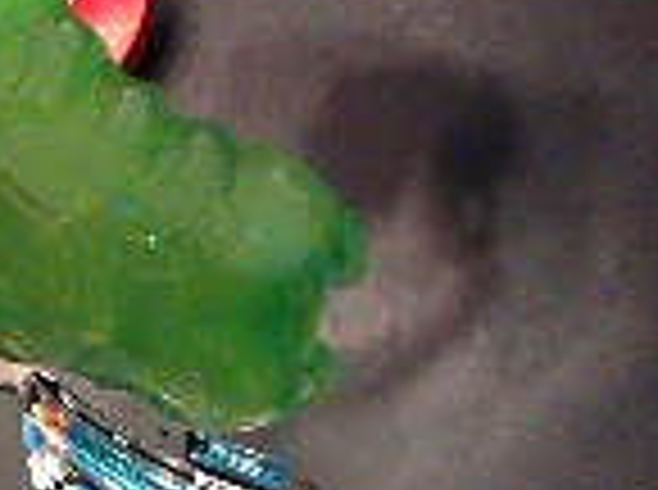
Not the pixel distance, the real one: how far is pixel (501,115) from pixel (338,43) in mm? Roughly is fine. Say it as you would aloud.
one hundred sixty-eight millimetres
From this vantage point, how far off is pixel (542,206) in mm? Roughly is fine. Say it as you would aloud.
two hundred fifty-four millimetres
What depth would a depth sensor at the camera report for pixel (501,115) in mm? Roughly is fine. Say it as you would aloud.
two hundred fifty-nine millimetres
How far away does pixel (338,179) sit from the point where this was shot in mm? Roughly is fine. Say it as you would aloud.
two hundred eighty-two millimetres
